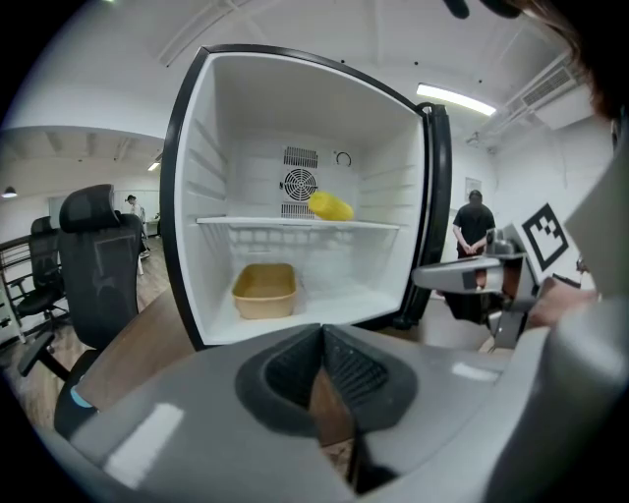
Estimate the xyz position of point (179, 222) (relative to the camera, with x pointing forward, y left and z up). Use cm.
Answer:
(13.7, 16.3, 3.2)

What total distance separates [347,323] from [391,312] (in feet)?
0.379

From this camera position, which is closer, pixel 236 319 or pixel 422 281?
pixel 422 281

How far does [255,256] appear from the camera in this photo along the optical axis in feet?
1.241

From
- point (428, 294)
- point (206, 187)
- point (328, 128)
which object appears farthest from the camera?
point (328, 128)

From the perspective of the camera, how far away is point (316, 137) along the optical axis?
13.62 inches

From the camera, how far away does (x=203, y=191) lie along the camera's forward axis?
0.186m

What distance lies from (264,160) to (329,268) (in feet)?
1.164

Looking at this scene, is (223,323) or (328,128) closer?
(223,323)

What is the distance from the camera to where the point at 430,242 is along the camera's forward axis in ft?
0.801

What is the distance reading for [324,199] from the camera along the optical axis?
0.812 ft

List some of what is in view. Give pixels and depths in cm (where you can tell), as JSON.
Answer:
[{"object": "person", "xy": [474, 226]}, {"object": "corn", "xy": [330, 205], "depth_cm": 25.1}]

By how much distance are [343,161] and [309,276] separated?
0.356 meters

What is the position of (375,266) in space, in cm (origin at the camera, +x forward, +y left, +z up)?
(36.5, -15.2, -4.4)

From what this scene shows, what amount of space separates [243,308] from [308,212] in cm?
28.3

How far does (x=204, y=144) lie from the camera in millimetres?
159

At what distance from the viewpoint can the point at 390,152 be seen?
291mm

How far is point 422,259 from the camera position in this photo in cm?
26.2
